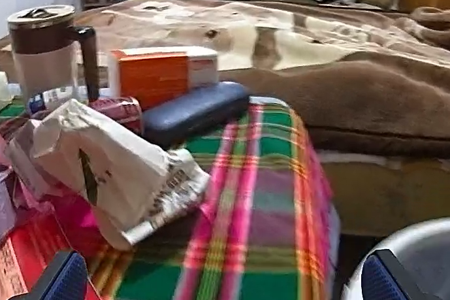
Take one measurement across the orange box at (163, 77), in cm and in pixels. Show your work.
Actual size ≈ 13.4 cm
Edge pixels: (109, 80), (217, 75)
Size in pixels = sqrt((217 - 109)^2 + (80 - 75)^2) = 108 px
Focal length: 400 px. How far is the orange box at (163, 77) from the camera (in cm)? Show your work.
Depth = focal length * actual size / size in pixels = 400 * 13.4 / 108 = 49.6 cm
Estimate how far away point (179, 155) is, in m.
0.305
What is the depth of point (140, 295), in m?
0.233
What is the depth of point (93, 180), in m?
0.260
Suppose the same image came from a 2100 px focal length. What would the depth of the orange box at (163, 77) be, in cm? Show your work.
Depth = focal length * actual size / size in pixels = 2100 * 13.4 / 108 = 260.6 cm
